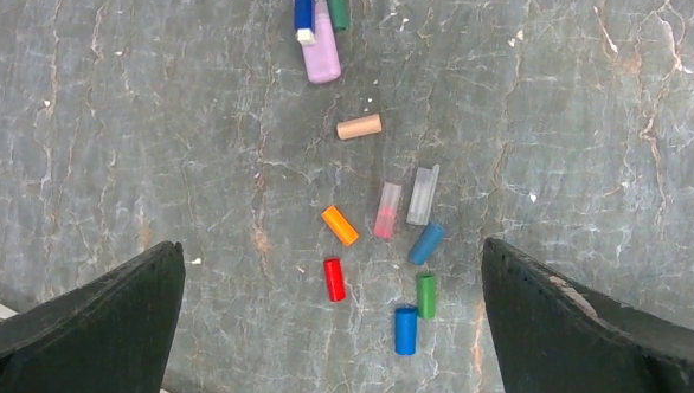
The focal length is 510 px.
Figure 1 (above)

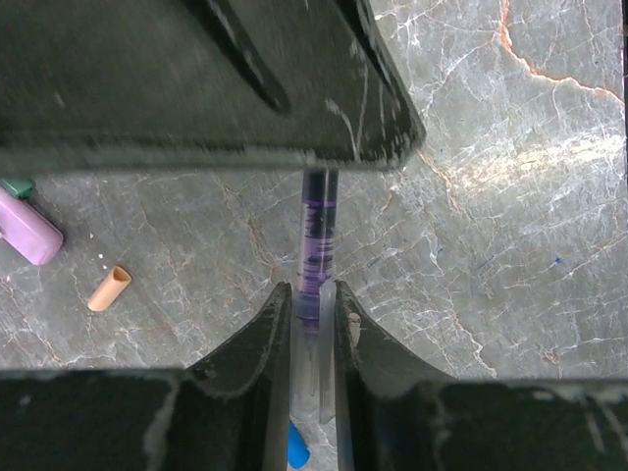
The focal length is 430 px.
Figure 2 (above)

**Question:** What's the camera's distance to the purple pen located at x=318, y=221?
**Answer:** I'd estimate 11.2 cm.

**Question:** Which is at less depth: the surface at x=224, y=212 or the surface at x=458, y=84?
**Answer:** The surface at x=458, y=84 is in front.

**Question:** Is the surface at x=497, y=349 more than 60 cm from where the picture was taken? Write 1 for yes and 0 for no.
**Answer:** 0

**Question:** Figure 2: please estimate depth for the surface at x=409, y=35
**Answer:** 19.6 cm from the camera.

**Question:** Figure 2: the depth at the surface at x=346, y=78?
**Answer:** I'd estimate 7.5 cm.

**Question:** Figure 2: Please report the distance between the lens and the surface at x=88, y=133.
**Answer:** The camera is 5.2 cm from the surface at x=88, y=133.

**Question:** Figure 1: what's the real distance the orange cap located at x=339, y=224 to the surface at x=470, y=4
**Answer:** 17.8 cm or so.

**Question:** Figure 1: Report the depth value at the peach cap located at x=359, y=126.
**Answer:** That's 36.2 cm.

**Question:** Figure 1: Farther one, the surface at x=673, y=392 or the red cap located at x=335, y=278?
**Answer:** The red cap located at x=335, y=278 sits farther back.

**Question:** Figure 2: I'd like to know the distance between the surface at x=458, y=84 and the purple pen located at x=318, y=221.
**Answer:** 12.9 cm or so.

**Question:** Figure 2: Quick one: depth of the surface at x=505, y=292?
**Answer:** The camera is 22.8 cm from the surface at x=505, y=292.

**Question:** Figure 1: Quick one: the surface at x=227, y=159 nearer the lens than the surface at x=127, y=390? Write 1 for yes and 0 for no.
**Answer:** 0

